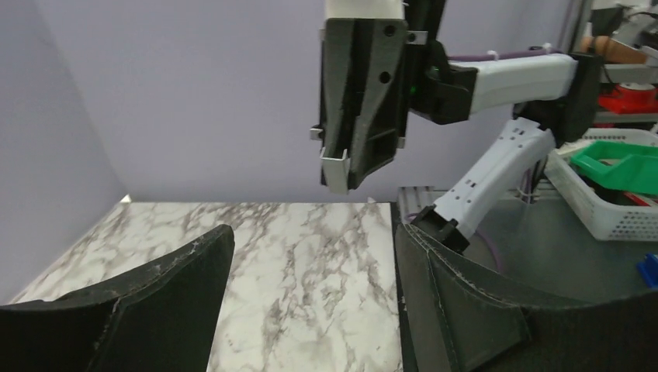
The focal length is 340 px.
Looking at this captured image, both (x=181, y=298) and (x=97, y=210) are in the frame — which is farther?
(x=97, y=210)

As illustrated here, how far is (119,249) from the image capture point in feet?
2.39

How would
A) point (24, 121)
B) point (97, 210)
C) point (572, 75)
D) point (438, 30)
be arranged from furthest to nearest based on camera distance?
point (97, 210) > point (24, 121) > point (572, 75) > point (438, 30)

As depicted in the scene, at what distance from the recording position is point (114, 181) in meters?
0.89

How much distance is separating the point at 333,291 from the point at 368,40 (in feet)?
1.51

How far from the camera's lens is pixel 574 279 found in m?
0.58

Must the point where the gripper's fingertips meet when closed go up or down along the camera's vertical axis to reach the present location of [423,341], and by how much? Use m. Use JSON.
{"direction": "down", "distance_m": 0.032}

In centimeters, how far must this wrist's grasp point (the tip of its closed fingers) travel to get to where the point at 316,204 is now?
68.4

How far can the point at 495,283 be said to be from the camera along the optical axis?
0.08 metres

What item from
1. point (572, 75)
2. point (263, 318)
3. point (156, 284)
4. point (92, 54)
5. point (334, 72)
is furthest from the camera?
point (92, 54)

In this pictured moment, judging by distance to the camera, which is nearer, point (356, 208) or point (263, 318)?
point (263, 318)

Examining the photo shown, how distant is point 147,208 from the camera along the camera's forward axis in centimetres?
86.0

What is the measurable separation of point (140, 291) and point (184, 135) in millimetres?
822

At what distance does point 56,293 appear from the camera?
24.88 inches

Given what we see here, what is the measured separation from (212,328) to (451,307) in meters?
0.09

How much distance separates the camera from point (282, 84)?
0.73 m

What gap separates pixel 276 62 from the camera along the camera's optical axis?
70.3cm

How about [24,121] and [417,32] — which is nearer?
[417,32]

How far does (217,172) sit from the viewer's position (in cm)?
86.9

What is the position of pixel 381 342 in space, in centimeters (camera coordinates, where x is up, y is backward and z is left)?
(-23.1, -50.7, -7.5)

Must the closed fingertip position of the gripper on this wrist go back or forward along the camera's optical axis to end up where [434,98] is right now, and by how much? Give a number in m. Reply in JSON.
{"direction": "forward", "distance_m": 0.186}

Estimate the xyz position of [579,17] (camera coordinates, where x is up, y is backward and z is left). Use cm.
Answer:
(30.0, -57.7, -42.9)

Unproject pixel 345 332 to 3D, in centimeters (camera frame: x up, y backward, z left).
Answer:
(-22.4, -52.4, -2.1)

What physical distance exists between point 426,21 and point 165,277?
0.32 metres

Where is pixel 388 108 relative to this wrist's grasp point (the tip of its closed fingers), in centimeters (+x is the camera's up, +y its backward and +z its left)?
(7.7, -9.4, -4.8)

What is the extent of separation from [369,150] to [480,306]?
6.74 inches

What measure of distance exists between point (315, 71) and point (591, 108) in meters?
0.48
